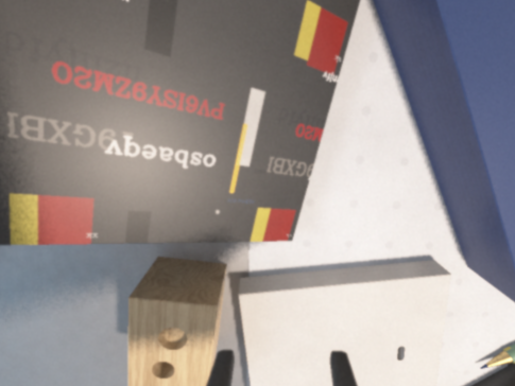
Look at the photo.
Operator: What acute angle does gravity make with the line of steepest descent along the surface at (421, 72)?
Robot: 0°
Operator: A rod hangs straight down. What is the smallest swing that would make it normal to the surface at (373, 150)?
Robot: 0°
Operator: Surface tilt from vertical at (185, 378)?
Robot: 90°
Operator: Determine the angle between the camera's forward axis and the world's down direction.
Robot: 15°
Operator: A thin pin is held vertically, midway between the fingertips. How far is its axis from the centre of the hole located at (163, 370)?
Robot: 3 inches
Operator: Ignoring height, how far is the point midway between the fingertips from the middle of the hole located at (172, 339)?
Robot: 2 inches
